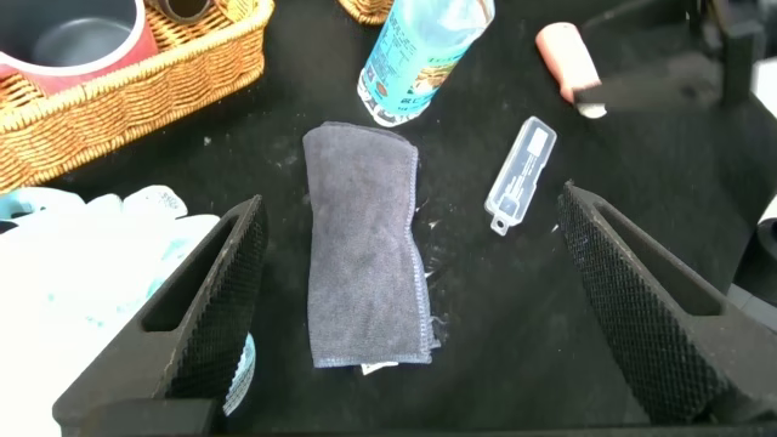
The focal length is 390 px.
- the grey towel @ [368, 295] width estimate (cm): 7.7
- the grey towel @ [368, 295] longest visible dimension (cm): 17.2
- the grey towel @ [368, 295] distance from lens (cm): 27.6
